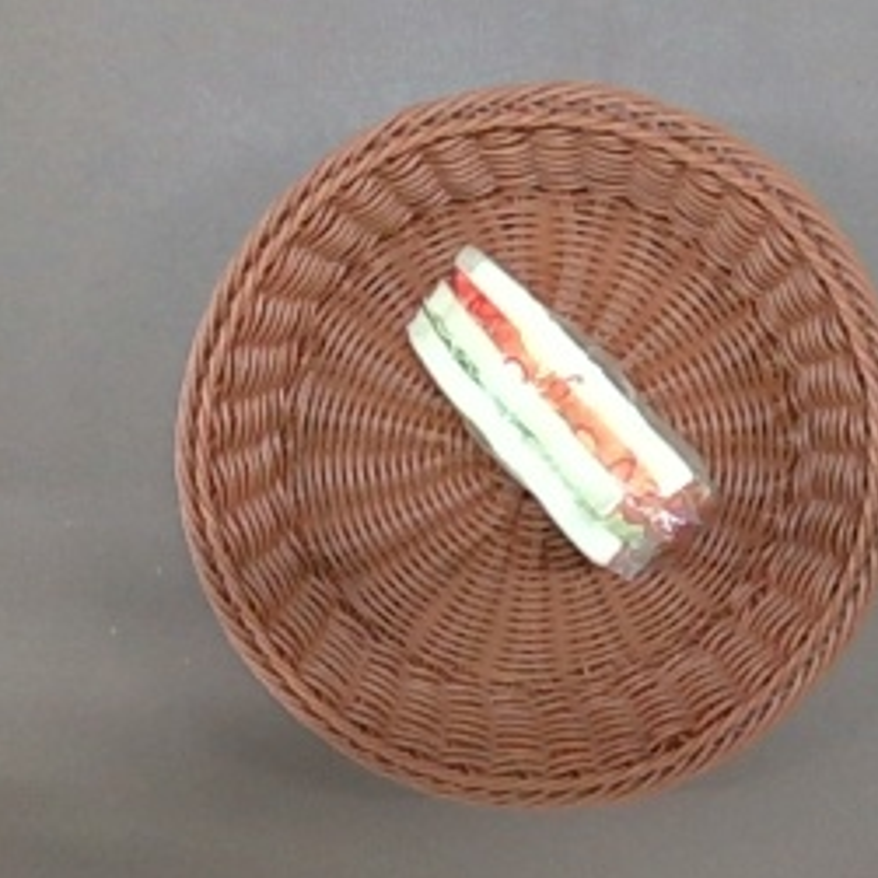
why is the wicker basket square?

it isn't square, the wicker basket is round.

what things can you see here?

there's a wrapped sandwich in a round brown wicker basket on a grey surface.

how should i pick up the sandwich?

grip it gently across its narrow sides so you don't squash the soft bread and filling.

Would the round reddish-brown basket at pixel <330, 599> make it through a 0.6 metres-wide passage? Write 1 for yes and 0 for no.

1

